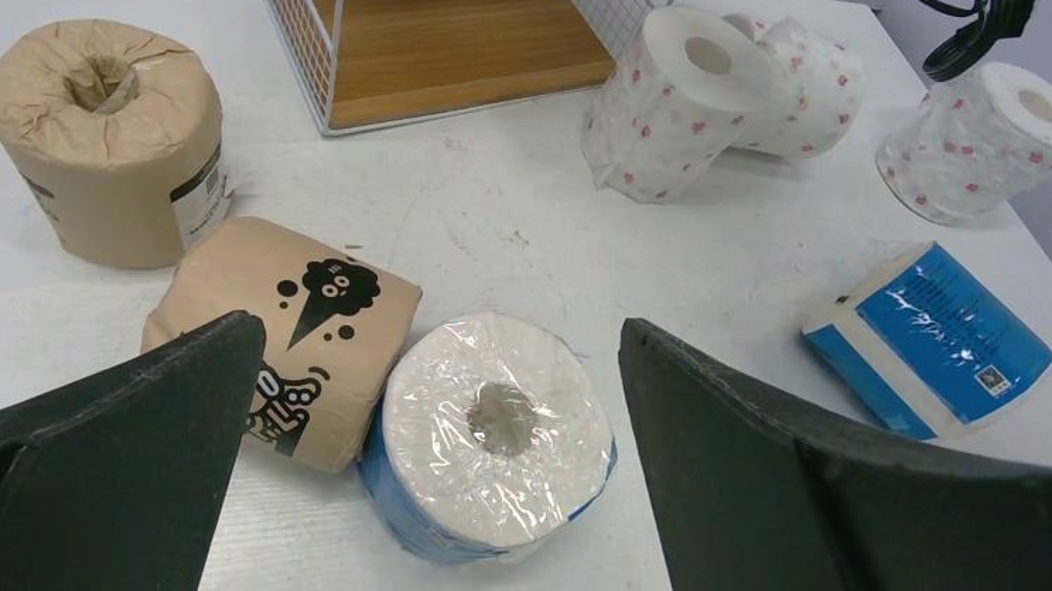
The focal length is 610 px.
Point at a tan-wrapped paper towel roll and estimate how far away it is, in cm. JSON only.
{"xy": [102, 92], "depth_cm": 33.0}
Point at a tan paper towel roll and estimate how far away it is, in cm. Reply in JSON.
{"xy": [335, 307], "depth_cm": 30.1}
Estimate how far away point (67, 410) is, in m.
0.085
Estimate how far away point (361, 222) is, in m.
0.443
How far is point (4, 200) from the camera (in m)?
0.386
